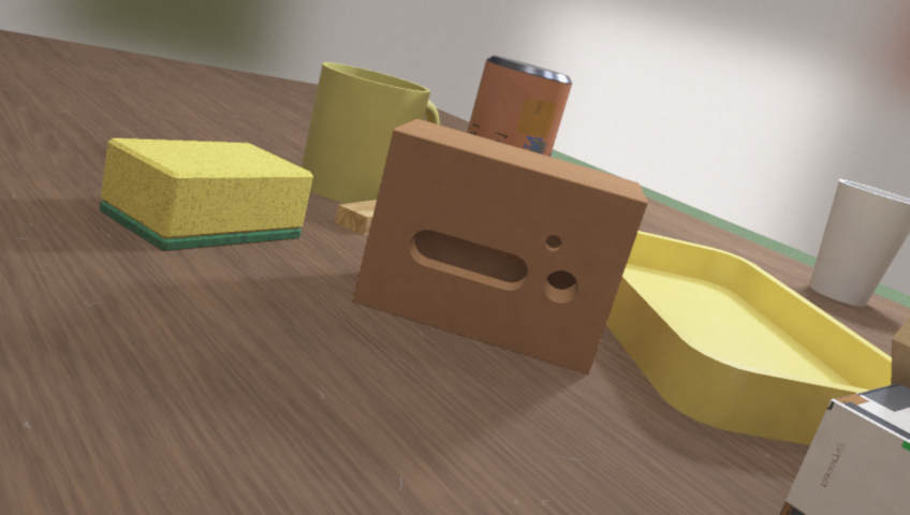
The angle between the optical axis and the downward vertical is 73 degrees.
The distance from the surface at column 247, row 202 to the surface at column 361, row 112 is 0.148 metres.
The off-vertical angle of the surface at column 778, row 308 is 0 degrees.
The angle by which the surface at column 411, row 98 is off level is 90 degrees.
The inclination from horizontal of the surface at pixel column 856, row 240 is 84 degrees.
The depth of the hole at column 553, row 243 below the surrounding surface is 0.005 metres.
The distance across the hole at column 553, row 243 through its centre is 0.007 metres.
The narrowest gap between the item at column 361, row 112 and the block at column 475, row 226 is 0.130 metres.
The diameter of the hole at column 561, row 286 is 0.016 metres.
